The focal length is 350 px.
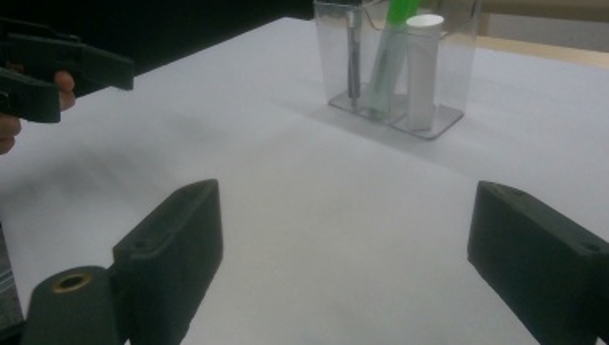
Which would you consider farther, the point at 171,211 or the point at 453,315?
the point at 453,315

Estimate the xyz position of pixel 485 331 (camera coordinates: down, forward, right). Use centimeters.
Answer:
(7.7, 16.5, 8.8)

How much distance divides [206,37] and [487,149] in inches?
21.71

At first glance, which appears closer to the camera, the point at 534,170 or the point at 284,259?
the point at 284,259

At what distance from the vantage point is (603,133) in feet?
0.874

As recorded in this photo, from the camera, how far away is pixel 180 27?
1.977 ft

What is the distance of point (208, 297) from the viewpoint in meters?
0.204

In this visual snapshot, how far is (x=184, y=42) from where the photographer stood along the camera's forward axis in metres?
0.611

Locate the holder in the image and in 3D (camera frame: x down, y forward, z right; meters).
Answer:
(447, 115), at (-0.048, 0.289, 0.120)

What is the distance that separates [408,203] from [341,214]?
47 millimetres

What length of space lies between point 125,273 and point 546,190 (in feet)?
0.845

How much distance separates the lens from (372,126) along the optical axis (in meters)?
0.322

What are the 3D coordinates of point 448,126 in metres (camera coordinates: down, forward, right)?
(-0.040, 0.298, 0.126)

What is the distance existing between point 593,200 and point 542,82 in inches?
6.75

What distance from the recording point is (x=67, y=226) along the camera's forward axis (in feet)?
0.903

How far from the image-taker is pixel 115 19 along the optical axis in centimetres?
51.7

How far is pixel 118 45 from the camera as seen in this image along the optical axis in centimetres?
52.8
